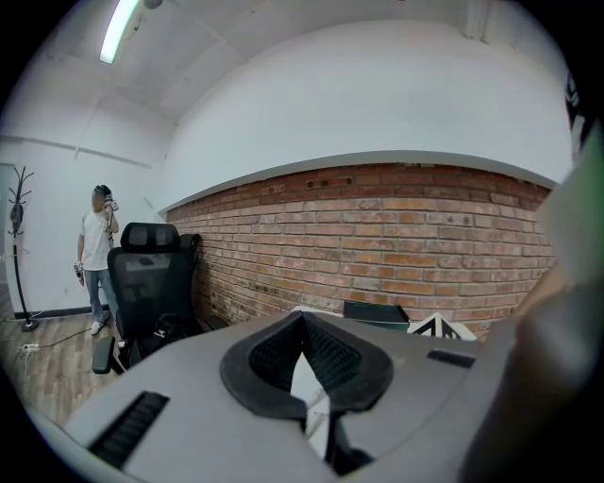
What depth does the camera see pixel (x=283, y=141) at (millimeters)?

604 millimeters.

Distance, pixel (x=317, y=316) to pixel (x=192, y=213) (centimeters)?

165.9 centimeters.

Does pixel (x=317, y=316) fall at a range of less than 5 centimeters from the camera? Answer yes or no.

No.

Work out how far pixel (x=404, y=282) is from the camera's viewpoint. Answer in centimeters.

51.0 centimeters.

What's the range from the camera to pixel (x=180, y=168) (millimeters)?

1183 millimeters.

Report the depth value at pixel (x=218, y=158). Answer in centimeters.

83.6 centimeters.

